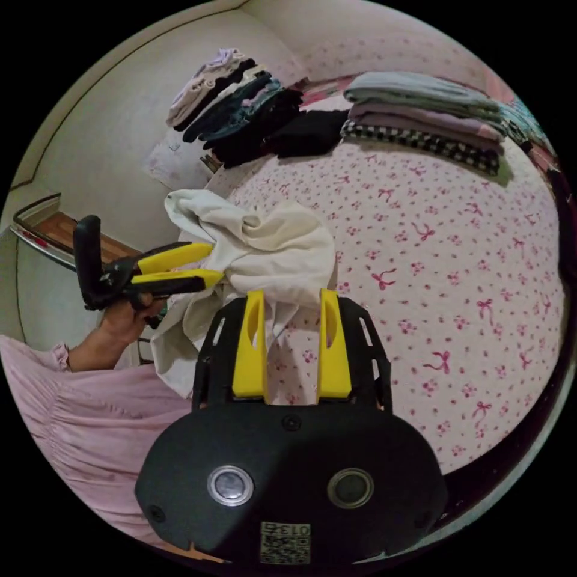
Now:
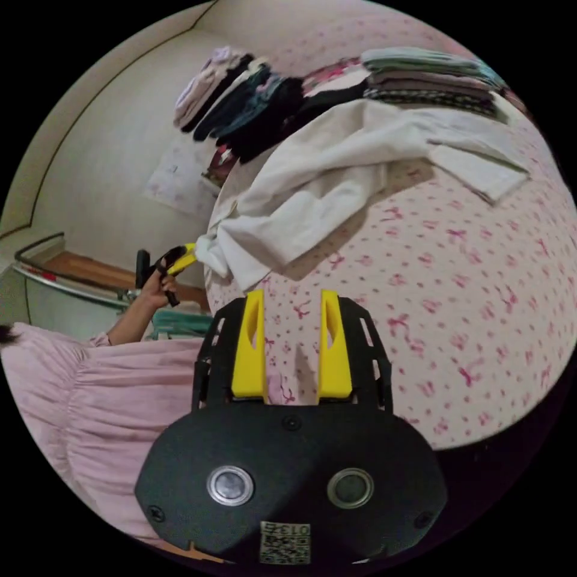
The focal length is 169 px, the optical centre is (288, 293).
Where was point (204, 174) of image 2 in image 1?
[202, 159]
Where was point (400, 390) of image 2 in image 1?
hidden
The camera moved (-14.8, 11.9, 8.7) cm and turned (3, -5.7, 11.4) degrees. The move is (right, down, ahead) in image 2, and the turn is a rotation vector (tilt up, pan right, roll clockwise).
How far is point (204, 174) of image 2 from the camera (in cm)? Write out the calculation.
Match in image 1: (202, 159)
Lens distortion: too large to triangulate
Depth ≈ 155.8 cm
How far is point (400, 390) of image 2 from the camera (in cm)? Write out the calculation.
Match in image 1: hidden, so can't triangulate
Depth ≈ 17.2 cm
